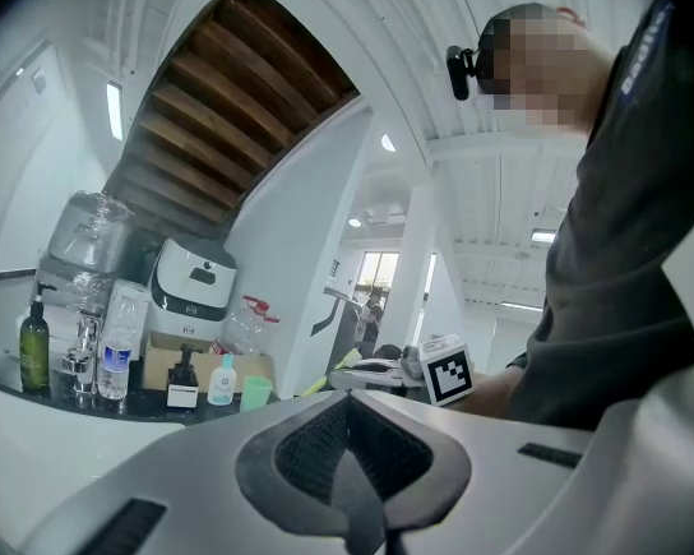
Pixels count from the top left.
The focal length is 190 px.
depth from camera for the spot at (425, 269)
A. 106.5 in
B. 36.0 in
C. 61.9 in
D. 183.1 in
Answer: C
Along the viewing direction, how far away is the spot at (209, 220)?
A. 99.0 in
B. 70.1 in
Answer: B
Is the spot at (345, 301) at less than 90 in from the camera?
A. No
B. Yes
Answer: B
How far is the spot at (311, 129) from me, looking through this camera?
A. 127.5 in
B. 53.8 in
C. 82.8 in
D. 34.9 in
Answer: B
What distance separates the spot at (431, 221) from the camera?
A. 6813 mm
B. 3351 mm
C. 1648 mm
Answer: C
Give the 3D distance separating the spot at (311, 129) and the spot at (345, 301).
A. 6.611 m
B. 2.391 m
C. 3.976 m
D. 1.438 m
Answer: D
